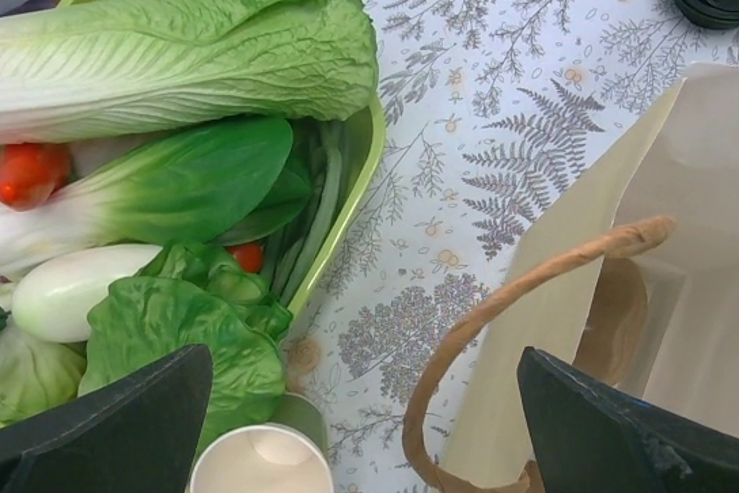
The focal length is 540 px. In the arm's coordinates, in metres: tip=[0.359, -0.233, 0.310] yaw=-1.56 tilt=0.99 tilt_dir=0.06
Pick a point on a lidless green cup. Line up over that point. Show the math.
Lidless green cup: at (261, 481)
Going straight down, the gripper lands at: (395, 356)
Gap right in the picture ≈ -0.098 m
Gap up in the picture ≈ -0.093 m
Picture right, in the arm's axes = (cos(yaw), sin(yaw)) = (cos(-1.56), sin(-1.56)) = (0.011, -1.000)
Picture up, in the arm's axes = (-sin(yaw), cos(yaw)) = (1.000, 0.011)
Move = gap right * picture right + gap up * picture up = -0.098 * (0.011, -1.000) + (-0.093) * (1.000, 0.011) = (-0.094, 0.097) m
Target = tip + move = (0.359, -0.233) + (-0.094, 0.097) = (0.265, -0.136) m
Distance to move = sqrt((-0.094)^2 + 0.097^2) = 0.135 m
Already lined up (within 0.02 m)? 0.135 >= 0.02, so no
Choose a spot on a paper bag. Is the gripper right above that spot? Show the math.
Paper bag: at (720, 155)
Going straight down, the gripper lands at: (395, 356)
Gap right in the picture ≈ 0.133 m
Gap up in the picture ≈ 0.079 m
Picture right, in the arm's axes = (cos(yaw), sin(yaw)) = (cos(-1.56), sin(-1.56)) = (0.011, -1.000)
Picture up, in the arm's axes = (-sin(yaw), cos(yaw)) = (1.000, 0.011)
Move = gap right * picture right + gap up * picture up = 0.133 * (0.011, -1.000) + 0.079 * (1.000, 0.011) = (0.080, -0.132) m
Target = tip + move = (0.359, -0.233) + (0.080, -0.132) = (0.439, -0.365) m
Distance to move = sqrt(0.080^2 + (-0.132)^2) = 0.154 m
Lined up (within 0.02 m)? 0.154 >= 0.02, so no
